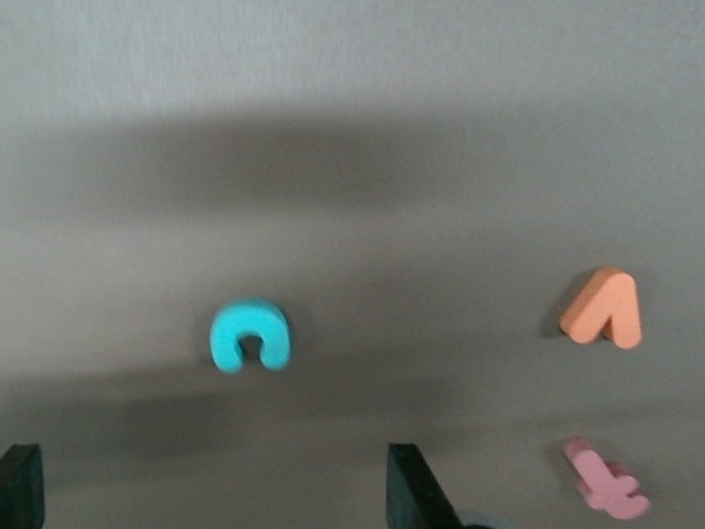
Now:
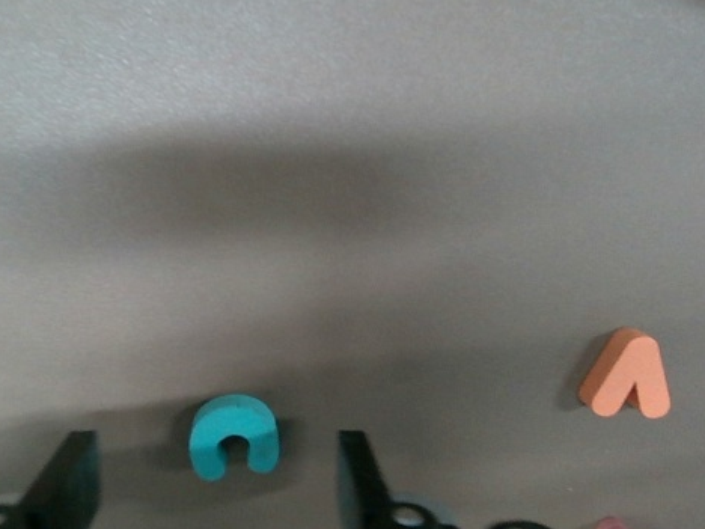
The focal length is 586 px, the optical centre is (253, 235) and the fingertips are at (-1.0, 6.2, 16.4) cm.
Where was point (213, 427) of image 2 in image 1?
[231, 325]
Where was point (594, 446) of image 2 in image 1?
[570, 372]
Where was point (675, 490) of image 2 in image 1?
[639, 415]
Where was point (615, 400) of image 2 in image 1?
[591, 330]
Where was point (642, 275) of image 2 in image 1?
[626, 219]
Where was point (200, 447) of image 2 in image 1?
[220, 343]
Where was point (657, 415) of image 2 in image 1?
[628, 346]
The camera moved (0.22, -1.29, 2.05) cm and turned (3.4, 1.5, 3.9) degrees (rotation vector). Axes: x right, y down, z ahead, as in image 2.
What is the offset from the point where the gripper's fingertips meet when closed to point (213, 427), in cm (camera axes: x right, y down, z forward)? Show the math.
Same point in image 1: (231, 325)
Lens distortion: small
Corrected for the turn = (231, 325) rotated by (-3.4, -1.5, -3.9) degrees = (223, 363)
Parallax in y = 363 - 427 = -64 px
Pixels from centre = 363 - 235 = 128 px
Depth = (focal length * move down - pixels from centre * move ahead) / parallax = (586 * (-1.29) - 128 * 2.05) / (-64) = (-755.94 - 262.4) / (-64) = -1018.34 / (-64) = 15.9 cm
Right of the camera = (x - centre x) * depth / focal length = (213 - 253) * 15.9 / 586 = -1.1 cm
Down from the camera = (y - centre y) * depth / focal length = (427 - 235) * 15.9 / 586 = 5.2 cm
From the fingertips = (right, down, depth) - fingertips = (-1.1, 5.2, 15.9) - (-1.0, 6.2, 16.4) = (-0.1, -1.0, -0.5) cm
Between the fingers? maybe
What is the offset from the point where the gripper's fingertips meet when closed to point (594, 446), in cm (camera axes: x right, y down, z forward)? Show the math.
Same point in image 1: (570, 372)
Lens distortion: small
Corrected for the turn = (570, 372) rotated by (-3.4, -1.5, -3.9) degrees = (565, 385)
Parallax in y = 385 - 446 = -61 px
Pixels from centre = 385 - 235 = 150 px
Depth = (focal length * move down - pixels from centre * move ahead) / parallax = (586 * (-1.29) - 150 * 2.05) / (-61) = (-755.94 - 307.5) / (-61) = -1063.44 / (-61) = 17.4 cm
Right of the camera ~ 10.3 cm
Down from the camera ~ 6.3 cm
From the fingertips = (right, down, depth) - fingertips = (10.3, 6.3, 17.4) - (-1.0, 6.2, 16.4) = (11.3, 0.1, 1.0) cm
Between the fingers? no
